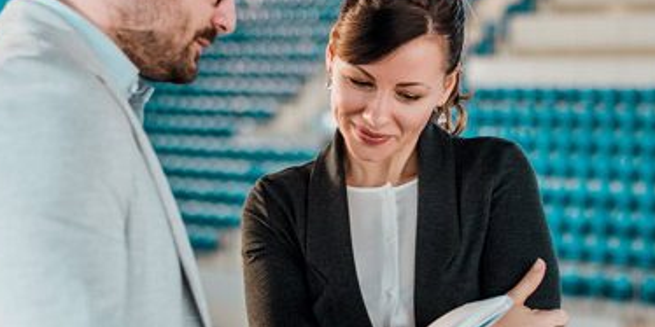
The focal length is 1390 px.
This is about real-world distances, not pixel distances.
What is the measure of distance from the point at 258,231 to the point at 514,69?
12488mm

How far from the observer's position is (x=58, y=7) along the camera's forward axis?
1078 millimetres

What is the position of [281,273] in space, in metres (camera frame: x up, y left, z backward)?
(-0.12, 0.05, -1.48)

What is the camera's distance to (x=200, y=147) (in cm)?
1571

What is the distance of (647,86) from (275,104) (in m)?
4.92

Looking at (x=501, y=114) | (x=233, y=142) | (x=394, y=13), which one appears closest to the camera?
(x=394, y=13)

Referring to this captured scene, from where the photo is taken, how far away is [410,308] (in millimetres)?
1439

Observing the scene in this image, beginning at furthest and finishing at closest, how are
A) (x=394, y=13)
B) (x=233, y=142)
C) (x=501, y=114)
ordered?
(x=233, y=142)
(x=501, y=114)
(x=394, y=13)

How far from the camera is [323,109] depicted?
1555cm

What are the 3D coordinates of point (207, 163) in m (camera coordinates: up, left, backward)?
(0.00, 1.30, -15.26)

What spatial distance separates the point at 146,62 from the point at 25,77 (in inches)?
5.1

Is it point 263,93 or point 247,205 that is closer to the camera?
point 247,205

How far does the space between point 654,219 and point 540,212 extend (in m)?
9.29

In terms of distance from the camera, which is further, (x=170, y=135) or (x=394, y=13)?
(x=170, y=135)

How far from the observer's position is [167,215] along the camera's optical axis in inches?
41.5

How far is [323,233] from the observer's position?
4.78ft

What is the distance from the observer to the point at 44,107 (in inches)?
38.7

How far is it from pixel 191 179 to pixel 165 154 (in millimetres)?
961

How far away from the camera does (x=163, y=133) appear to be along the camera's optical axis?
54.3 feet

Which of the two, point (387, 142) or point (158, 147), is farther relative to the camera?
point (158, 147)

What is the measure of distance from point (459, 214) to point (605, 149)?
10586mm

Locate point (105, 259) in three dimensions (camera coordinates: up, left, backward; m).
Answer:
(-0.07, 0.15, -0.98)

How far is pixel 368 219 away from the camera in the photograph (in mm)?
1470
